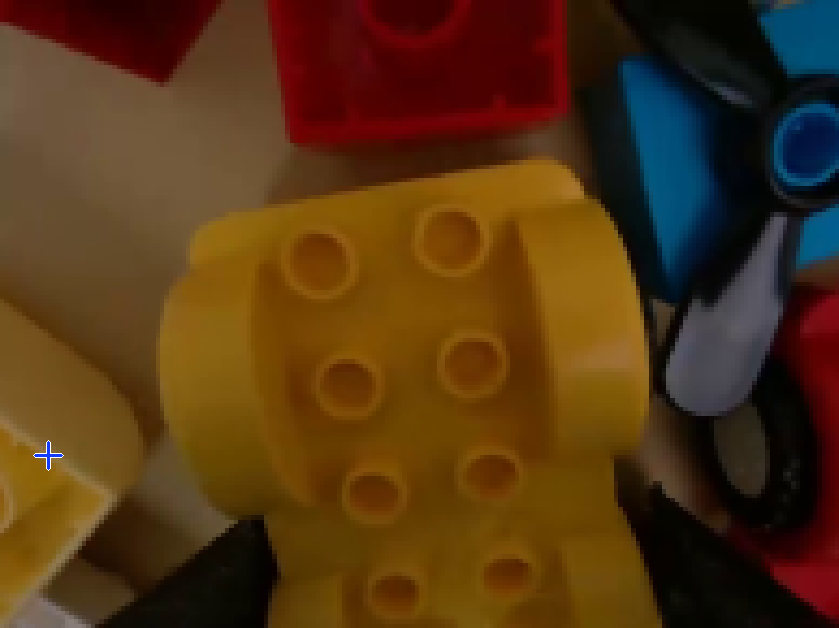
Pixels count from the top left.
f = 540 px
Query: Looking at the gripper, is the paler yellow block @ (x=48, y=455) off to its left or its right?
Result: Left
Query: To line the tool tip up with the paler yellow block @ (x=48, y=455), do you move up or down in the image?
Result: Up
